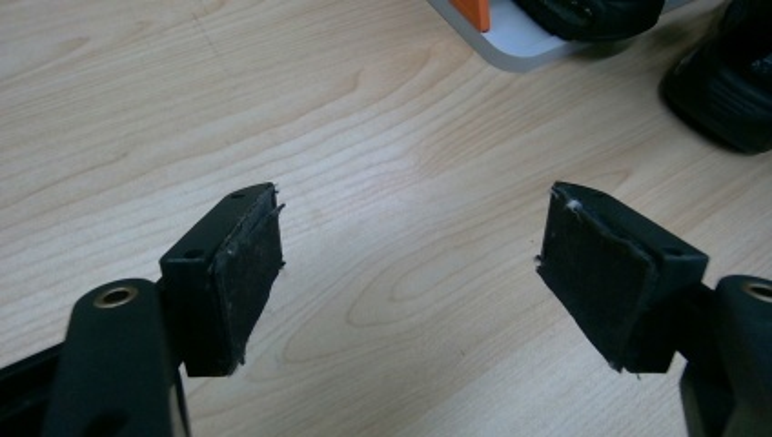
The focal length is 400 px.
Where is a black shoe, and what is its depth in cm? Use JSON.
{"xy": [585, 20], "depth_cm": 23.9}
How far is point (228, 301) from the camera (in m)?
0.076
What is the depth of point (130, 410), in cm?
4.9
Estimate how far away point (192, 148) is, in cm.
20.3
